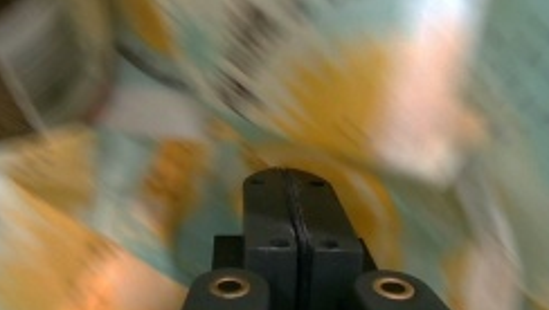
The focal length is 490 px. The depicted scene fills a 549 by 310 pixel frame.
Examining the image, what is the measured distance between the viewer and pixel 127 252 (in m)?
0.091

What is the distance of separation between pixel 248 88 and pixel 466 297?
0.063 m

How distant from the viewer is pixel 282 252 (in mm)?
74

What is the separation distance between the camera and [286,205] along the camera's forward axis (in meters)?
0.088

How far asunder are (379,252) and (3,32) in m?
0.082

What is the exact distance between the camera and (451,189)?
0.109 m

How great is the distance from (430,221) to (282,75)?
0.045 meters

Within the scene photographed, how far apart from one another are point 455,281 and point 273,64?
59 millimetres

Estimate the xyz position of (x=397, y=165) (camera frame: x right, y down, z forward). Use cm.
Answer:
(2.6, 0.2, 10.7)

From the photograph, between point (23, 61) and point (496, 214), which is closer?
point (23, 61)

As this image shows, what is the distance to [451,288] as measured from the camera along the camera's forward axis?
10.0 centimetres

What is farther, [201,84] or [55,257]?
[201,84]

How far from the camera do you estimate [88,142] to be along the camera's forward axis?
99 millimetres

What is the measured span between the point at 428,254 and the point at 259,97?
0.049 metres

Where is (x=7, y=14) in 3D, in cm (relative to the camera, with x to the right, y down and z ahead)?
(-4.4, -2.3, 7.9)

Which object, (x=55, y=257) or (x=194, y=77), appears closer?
(x=55, y=257)

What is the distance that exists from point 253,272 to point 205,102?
5.1cm

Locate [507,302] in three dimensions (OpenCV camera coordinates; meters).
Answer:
(0.048, 0.030, 0.101)

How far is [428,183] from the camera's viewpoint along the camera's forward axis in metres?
0.108

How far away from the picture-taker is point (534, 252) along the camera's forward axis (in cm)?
10.6

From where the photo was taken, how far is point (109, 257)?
0.090 metres
